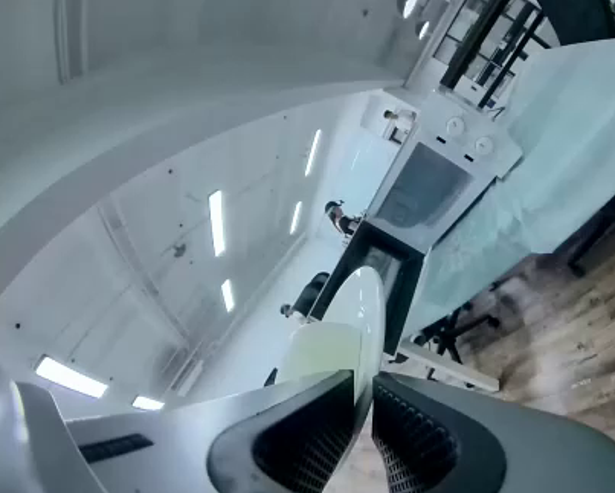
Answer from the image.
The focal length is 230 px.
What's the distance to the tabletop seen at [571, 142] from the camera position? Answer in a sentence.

It's 21.3 centimeters away.

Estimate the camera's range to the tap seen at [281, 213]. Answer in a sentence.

I can't spot any tap.

